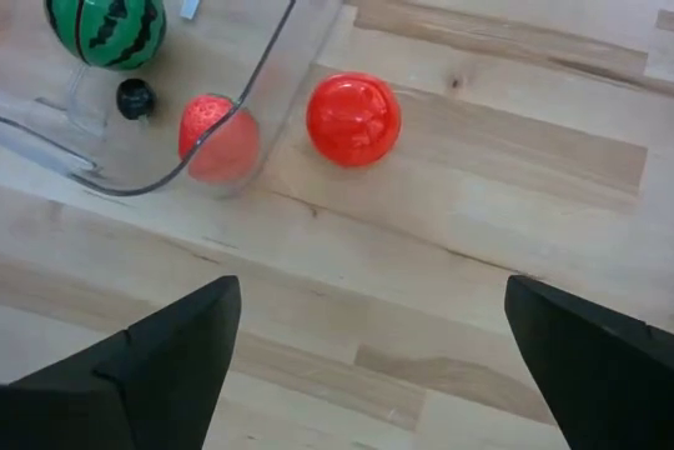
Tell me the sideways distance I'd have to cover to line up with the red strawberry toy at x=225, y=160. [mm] 79 millimeters left
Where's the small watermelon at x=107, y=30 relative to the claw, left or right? Left
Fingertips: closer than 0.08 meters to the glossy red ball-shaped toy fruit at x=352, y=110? Nope
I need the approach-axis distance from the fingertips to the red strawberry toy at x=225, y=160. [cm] 13.1 centimeters
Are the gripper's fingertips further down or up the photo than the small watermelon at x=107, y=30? Down
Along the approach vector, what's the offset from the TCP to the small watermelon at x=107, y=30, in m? 0.145 meters
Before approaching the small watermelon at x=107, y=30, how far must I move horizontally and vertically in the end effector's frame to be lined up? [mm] 140 millimeters left; 77 millimeters up
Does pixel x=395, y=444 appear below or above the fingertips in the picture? Below
